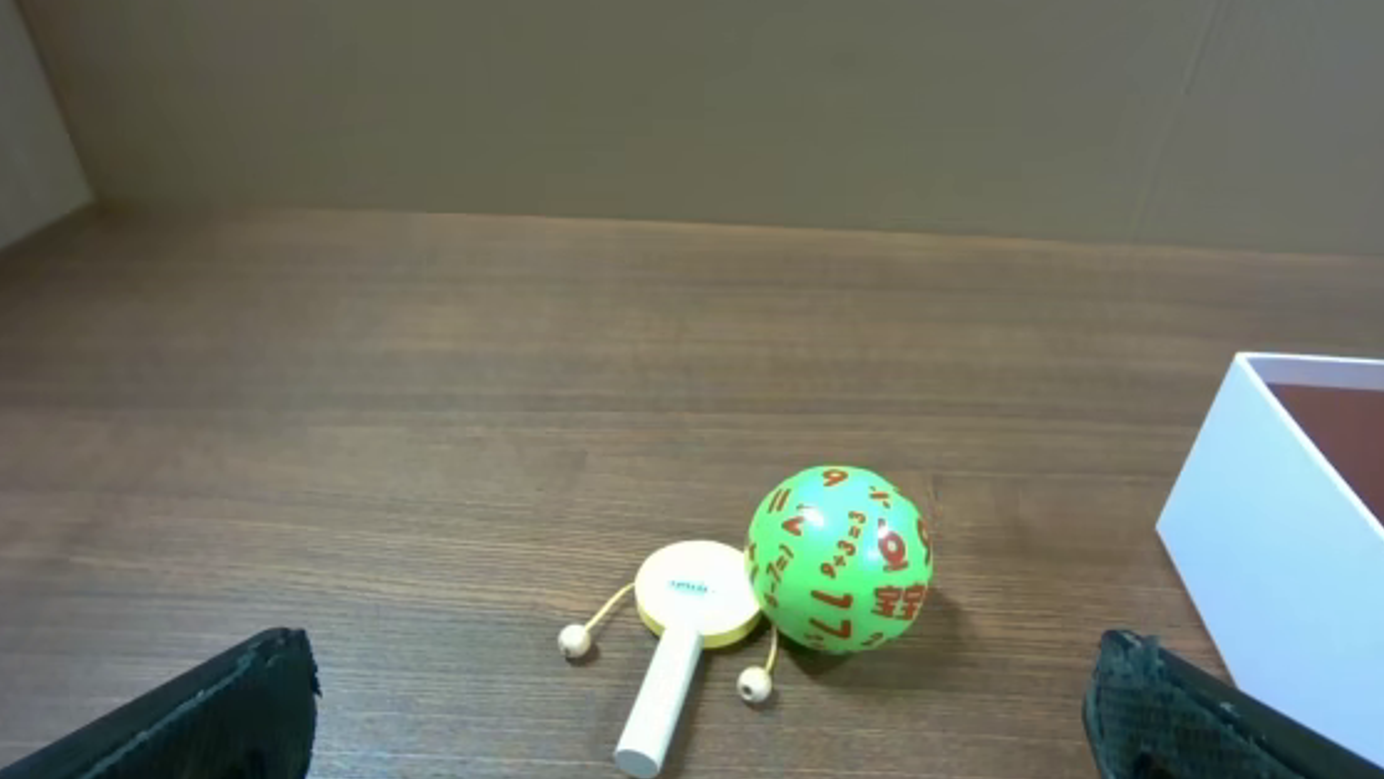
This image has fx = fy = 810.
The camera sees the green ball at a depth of 26.2 centimetres.
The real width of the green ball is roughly 6.3 centimetres.
